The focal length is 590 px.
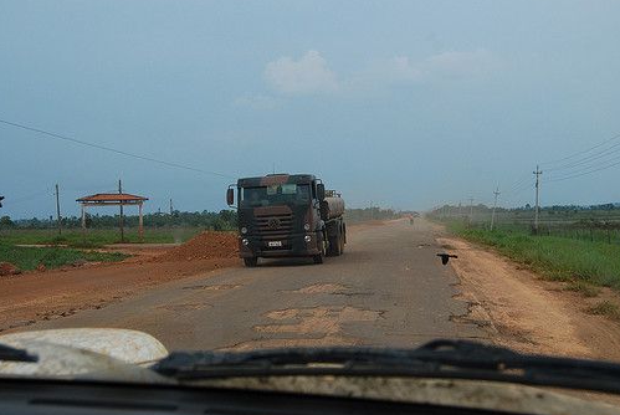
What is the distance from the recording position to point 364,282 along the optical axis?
1263cm

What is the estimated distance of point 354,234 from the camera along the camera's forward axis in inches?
1828

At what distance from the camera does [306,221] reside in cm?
1773

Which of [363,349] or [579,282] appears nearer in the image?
[363,349]

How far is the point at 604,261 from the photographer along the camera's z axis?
612 inches

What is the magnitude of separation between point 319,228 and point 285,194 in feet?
5.09

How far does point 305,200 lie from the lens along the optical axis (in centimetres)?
1785

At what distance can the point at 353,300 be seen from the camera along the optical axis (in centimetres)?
1010

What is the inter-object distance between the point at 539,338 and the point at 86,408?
22.1 ft

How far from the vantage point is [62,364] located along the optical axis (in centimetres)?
204

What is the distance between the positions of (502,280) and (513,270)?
3.28 metres

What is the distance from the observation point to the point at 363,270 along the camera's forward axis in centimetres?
1551

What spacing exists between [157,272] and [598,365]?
16314 mm

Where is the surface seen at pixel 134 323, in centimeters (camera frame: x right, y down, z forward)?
(-248, 165, 820)

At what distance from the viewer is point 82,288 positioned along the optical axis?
13408 millimetres

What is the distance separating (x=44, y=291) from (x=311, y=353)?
12.7m

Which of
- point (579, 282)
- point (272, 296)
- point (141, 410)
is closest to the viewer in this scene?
point (141, 410)

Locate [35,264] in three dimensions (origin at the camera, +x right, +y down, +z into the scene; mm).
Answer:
(-10421, 2150, 21893)

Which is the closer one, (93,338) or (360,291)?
(93,338)

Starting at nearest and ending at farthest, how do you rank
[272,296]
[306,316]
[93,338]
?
[93,338] < [306,316] < [272,296]

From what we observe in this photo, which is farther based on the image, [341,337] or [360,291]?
[360,291]

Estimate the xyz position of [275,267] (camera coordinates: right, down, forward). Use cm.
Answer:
(-105, 182, 1759)

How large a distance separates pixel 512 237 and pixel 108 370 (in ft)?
112
